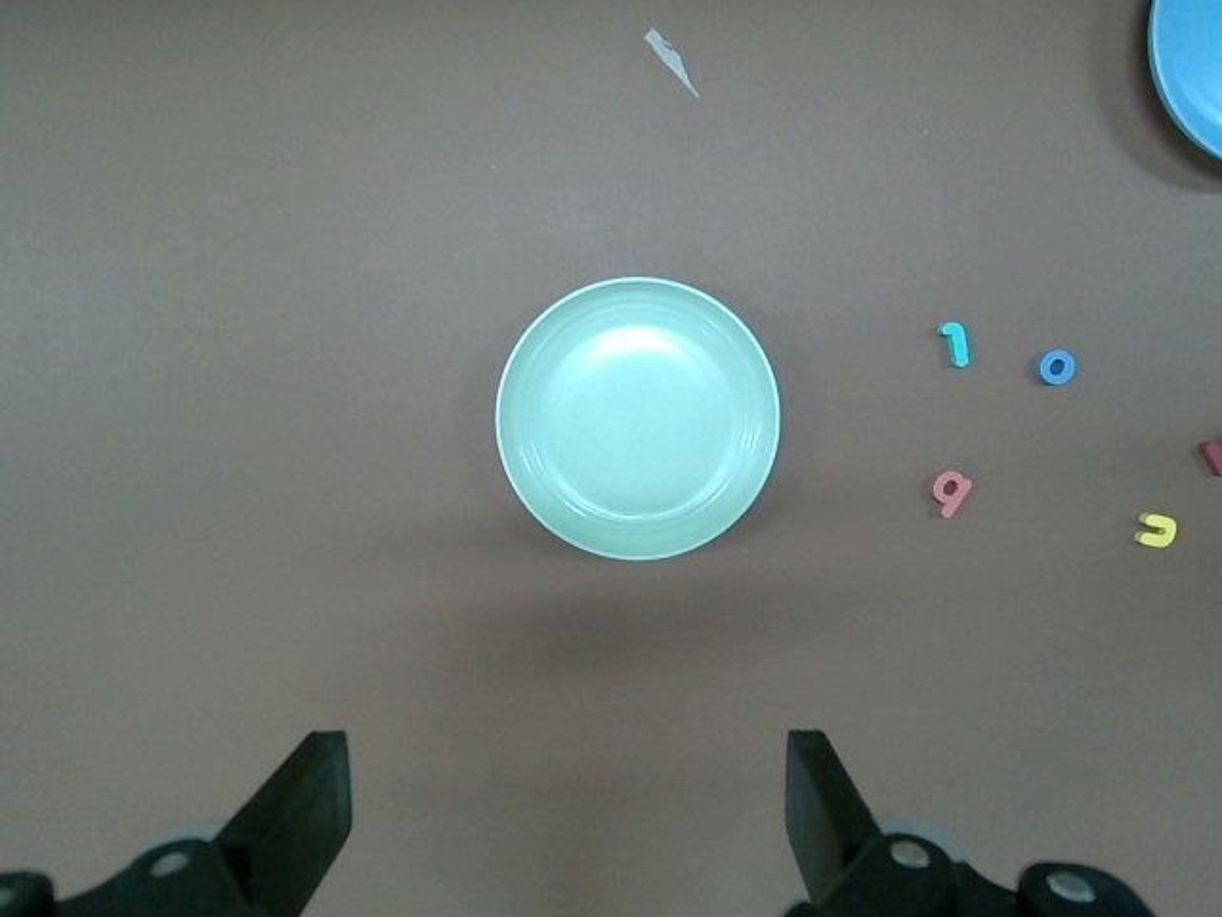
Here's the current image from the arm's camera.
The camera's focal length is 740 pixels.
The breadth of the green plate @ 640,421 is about 20 cm.
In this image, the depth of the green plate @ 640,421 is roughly 54 cm.
